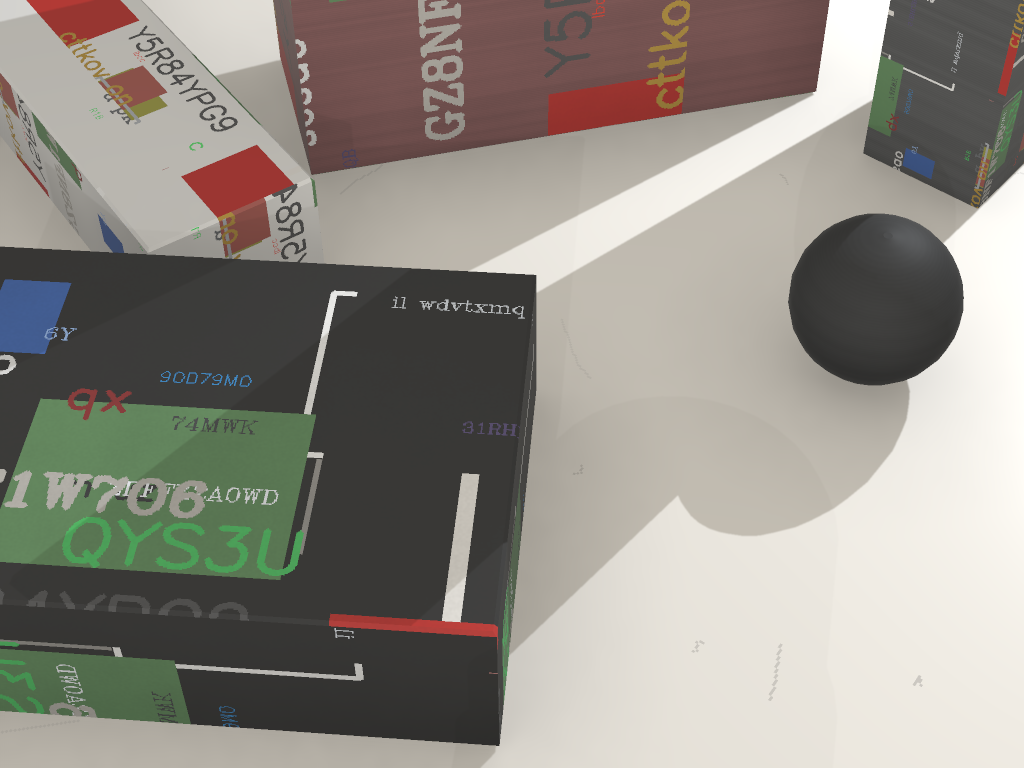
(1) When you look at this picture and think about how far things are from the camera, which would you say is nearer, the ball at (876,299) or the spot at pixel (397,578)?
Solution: the spot at pixel (397,578)
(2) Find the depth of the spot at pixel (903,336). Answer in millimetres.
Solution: around 416 mm
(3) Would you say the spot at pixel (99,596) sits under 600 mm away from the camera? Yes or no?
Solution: yes
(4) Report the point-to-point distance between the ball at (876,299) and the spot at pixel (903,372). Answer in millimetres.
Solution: around 22 mm
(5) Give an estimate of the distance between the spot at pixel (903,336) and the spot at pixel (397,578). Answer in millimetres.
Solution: around 142 mm
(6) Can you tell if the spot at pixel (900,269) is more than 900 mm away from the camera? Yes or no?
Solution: no
